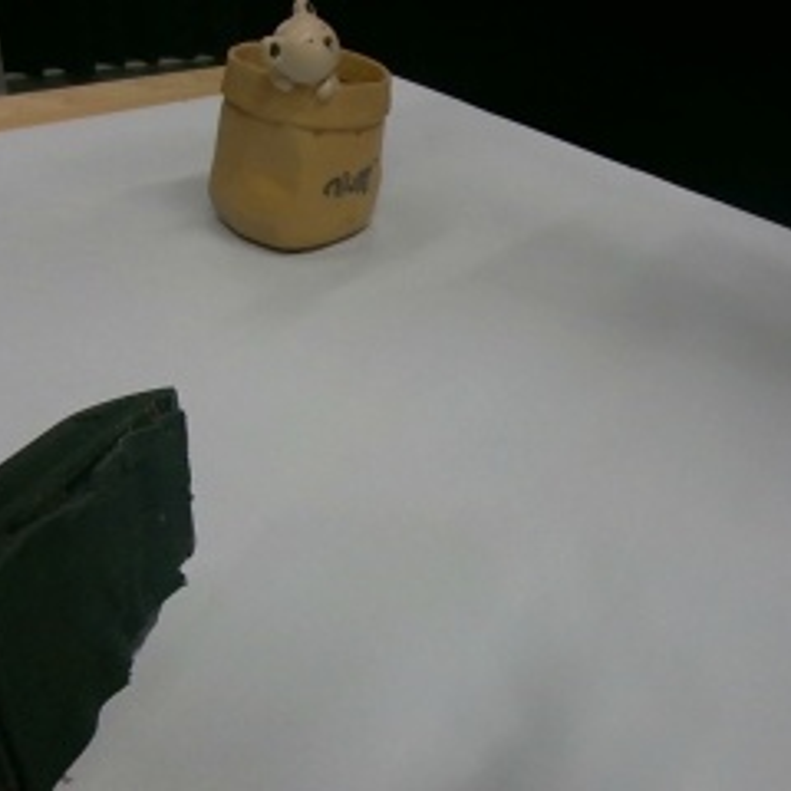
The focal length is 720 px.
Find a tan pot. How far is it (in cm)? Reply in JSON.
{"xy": [294, 166], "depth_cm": 31.9}
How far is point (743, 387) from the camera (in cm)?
33.1
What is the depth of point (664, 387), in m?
0.317
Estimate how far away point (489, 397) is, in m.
0.286
